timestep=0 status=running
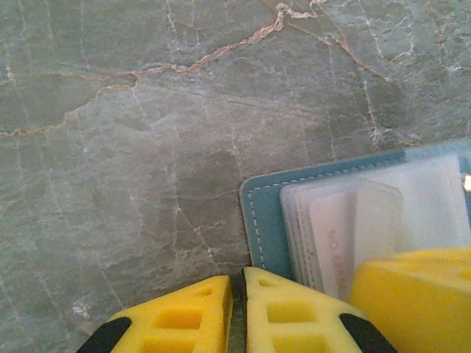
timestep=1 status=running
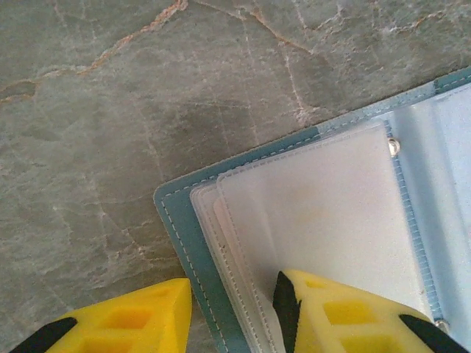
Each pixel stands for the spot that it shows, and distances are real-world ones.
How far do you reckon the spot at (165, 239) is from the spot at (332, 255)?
57 mm
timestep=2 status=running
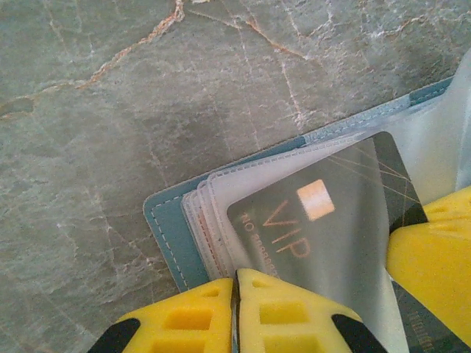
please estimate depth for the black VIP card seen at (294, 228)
93 mm
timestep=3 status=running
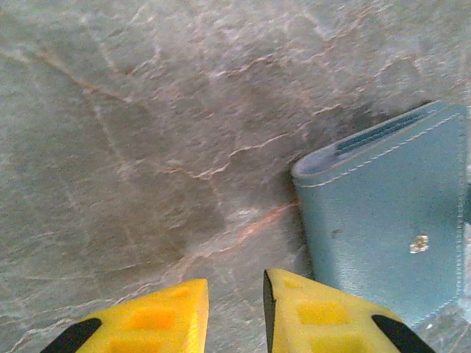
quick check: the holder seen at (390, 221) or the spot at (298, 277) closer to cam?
The spot at (298, 277)
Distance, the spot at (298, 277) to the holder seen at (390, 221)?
50 mm
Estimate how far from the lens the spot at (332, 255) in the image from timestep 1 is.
97 mm
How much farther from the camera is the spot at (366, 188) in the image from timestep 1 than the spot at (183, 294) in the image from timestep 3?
21 mm
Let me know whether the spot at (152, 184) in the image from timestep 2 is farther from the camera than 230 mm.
No
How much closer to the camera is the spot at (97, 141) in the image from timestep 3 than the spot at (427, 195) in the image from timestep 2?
22 mm
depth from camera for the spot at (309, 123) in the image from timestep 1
97 mm
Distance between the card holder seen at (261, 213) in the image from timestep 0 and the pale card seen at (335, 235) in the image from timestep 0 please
24 mm
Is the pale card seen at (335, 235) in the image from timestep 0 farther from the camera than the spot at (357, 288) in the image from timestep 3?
No
